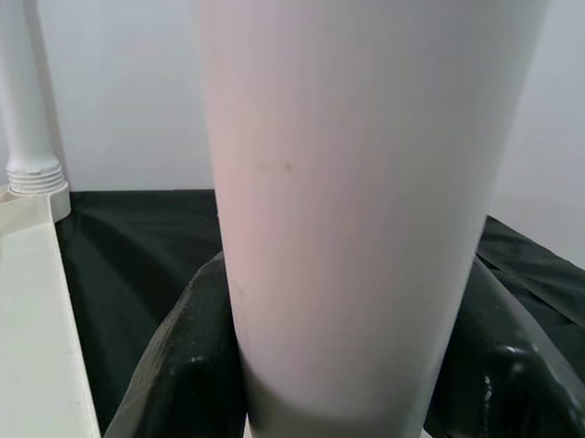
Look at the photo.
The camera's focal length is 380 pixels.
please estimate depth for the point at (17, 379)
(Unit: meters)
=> about 0.243 m
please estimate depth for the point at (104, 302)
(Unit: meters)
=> about 0.345 m
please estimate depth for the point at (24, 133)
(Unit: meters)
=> about 0.401 m
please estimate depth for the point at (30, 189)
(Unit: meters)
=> about 0.418 m
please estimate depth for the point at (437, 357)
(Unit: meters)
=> about 0.059 m
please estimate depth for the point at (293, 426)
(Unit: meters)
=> about 0.061 m
